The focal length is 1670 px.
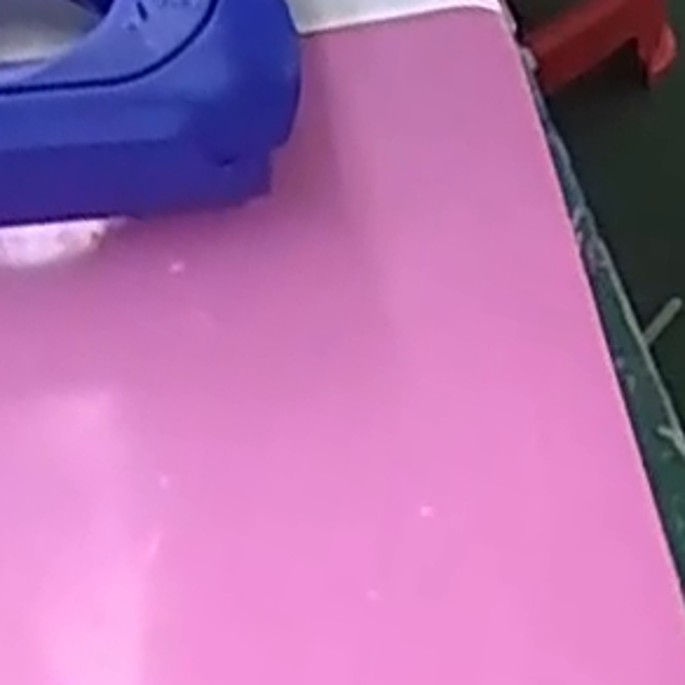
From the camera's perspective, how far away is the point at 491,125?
2.233 ft

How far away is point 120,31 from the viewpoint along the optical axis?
589 mm

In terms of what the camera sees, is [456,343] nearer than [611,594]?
No

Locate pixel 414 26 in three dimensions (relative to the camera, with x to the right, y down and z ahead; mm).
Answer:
(31, -136, 709)

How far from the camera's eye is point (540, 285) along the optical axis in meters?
0.64

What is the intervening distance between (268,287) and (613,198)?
3.327ft

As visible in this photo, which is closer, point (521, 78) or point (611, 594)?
point (611, 594)

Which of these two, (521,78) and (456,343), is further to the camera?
(521,78)

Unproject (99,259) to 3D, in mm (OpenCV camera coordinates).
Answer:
(-93, -32, 642)

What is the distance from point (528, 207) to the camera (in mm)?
662

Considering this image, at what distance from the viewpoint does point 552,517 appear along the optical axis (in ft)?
1.91

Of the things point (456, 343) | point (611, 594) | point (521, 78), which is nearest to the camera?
point (611, 594)

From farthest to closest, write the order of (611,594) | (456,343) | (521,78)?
1. (521,78)
2. (456,343)
3. (611,594)

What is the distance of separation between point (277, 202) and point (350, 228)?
31mm

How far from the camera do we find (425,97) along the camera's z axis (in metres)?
0.68

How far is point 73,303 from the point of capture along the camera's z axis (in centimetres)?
62.7

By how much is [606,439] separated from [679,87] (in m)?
1.13

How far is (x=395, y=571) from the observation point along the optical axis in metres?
0.57

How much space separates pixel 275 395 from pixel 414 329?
61 mm

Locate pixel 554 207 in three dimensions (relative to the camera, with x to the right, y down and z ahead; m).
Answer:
(0.084, -0.053, 0.658)

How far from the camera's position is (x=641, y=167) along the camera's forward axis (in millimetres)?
1613

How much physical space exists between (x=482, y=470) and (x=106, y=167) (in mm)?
172

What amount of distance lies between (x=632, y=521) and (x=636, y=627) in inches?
1.62
